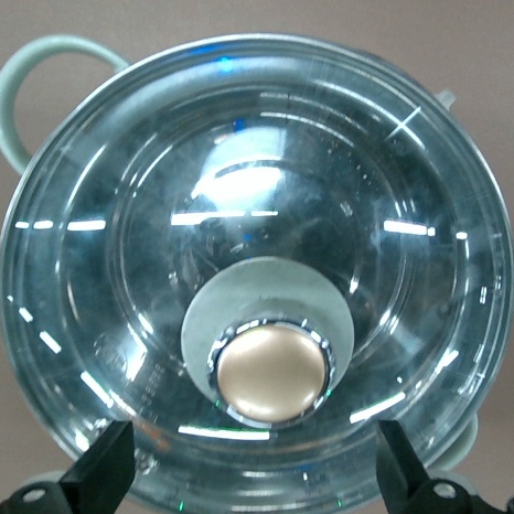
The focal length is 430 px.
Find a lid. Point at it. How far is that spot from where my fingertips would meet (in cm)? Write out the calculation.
Where the fingertips would meet: at (255, 431), depth ≈ 16.4 cm
Lid: at (231, 151), depth ≈ 22.0 cm
Forward = object depth - fingertip depth = 22.0 - 16.4 = 5.6 cm
Right of the fingertips ≈ -1.6 cm
Down from the fingertips ≈ -12.3 cm
Straight-line distance = sqrt(forward^2 + right^2 + down^2) = sqrt(5.6^2 + (-1.6)^2 + (-12.3)^2) = 13.6 cm
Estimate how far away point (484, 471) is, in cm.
41.0
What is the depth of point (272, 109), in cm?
20.6
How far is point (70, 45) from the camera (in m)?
0.180
